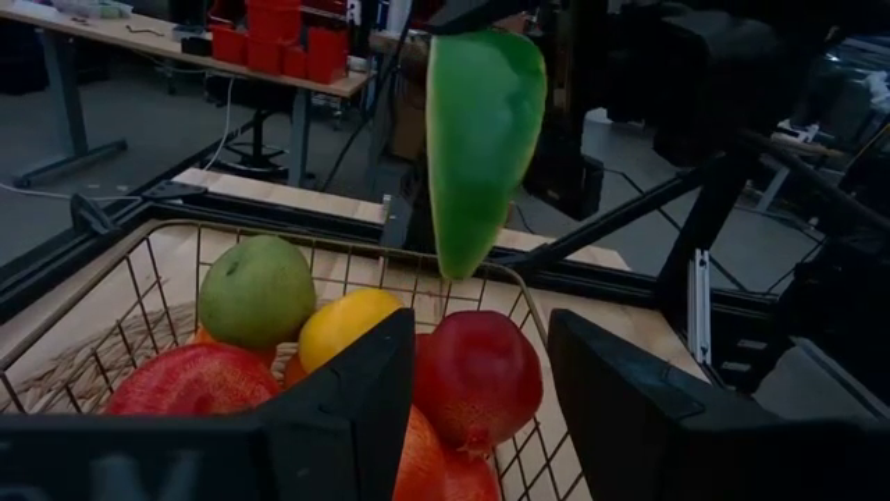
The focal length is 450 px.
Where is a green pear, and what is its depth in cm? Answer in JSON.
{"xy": [257, 290], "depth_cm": 28.3}
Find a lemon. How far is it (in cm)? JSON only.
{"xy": [348, 317], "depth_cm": 28.1}
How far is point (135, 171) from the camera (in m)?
2.490
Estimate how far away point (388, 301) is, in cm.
30.6
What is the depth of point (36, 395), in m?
0.329
